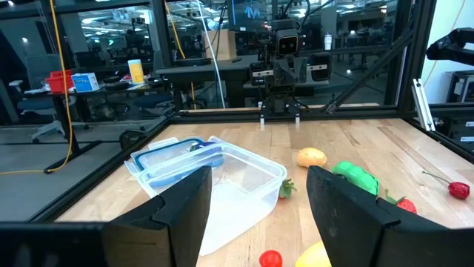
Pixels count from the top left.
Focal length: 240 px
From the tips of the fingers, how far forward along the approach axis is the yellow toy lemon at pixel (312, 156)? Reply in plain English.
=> Along where the gripper points, the separation between its tips and the yellow toy lemon at pixel (312, 156) is 313 millimetres.
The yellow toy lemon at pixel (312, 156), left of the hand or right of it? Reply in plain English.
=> The lateral correction needed for the yellow toy lemon at pixel (312, 156) is to the right.
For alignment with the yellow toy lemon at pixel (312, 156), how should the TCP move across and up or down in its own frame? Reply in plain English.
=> The sideways and vertical offset from the gripper's axis to the yellow toy lemon at pixel (312, 156) is 125 millimetres right and 135 millimetres down.
